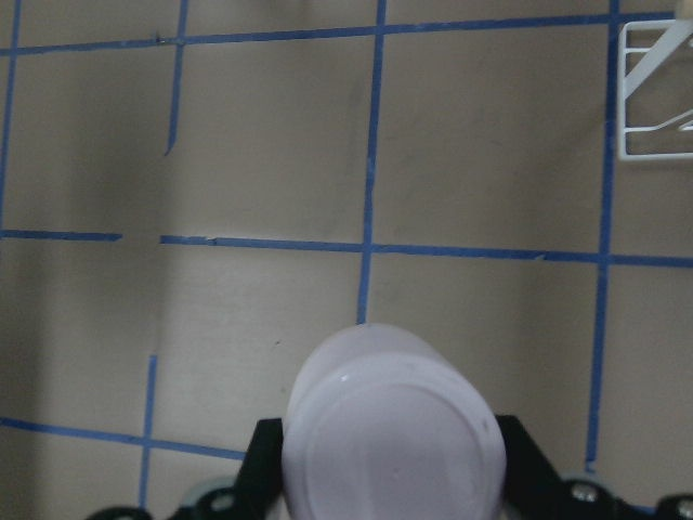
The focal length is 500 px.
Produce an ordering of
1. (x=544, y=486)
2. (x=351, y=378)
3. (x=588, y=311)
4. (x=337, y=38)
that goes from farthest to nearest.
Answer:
(x=337, y=38)
(x=588, y=311)
(x=351, y=378)
(x=544, y=486)

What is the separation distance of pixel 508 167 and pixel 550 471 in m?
0.441

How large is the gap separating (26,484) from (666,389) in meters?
0.742

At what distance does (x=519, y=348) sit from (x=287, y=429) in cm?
41.8

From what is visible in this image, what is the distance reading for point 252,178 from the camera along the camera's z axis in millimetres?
578

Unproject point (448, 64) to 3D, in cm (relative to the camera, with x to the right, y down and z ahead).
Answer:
(10.6, -20.7, 53.3)

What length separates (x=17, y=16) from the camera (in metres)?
0.657

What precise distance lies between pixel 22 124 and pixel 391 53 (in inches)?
19.04

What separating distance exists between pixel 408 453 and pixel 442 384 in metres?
0.020

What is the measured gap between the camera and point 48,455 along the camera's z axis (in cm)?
62.3

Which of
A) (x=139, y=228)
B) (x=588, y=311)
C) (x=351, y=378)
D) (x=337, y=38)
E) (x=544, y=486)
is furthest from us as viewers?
(x=139, y=228)

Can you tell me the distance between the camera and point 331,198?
0.557 meters

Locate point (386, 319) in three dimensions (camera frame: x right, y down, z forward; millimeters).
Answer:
(40, 63, 540)

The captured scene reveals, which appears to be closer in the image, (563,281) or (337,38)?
(563,281)

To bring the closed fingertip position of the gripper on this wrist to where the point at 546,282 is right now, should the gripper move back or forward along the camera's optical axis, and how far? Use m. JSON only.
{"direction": "forward", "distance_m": 0.347}

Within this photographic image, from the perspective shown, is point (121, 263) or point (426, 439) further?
point (121, 263)

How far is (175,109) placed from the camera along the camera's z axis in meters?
0.602

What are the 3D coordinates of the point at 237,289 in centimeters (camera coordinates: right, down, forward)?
(-12.7, 3.4, 57.7)

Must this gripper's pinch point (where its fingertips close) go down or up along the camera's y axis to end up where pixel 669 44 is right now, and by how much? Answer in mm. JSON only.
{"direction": "up", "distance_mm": 219}

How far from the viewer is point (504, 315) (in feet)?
1.687

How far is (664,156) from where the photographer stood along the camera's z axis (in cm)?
48.4

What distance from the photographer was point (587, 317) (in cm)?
49.7

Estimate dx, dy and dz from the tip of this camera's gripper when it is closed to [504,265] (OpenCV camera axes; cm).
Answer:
(14.7, -5.2, 35.6)

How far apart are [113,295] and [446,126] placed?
438 mm

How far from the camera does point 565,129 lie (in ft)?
1.661

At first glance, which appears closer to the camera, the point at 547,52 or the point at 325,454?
the point at 325,454

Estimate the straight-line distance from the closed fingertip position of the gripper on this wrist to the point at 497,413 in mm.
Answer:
405
